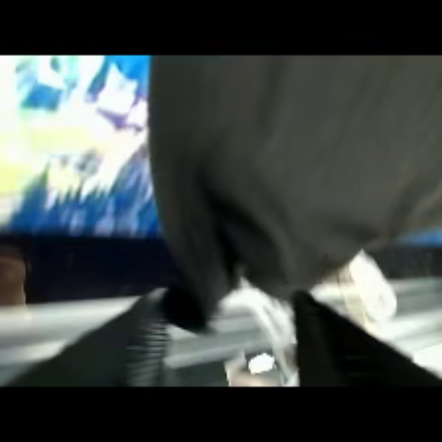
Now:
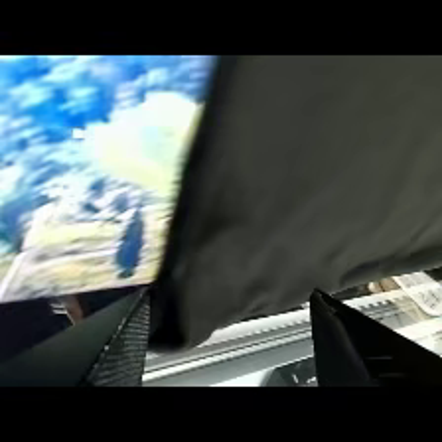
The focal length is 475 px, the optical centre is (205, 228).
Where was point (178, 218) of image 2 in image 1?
moved
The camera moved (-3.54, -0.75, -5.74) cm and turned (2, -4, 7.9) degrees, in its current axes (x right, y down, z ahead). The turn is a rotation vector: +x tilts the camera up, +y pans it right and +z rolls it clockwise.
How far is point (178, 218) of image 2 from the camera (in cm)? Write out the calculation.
Same point in image 1: it moved, so can't triangulate
Estimated depth ≈ 22.1 cm
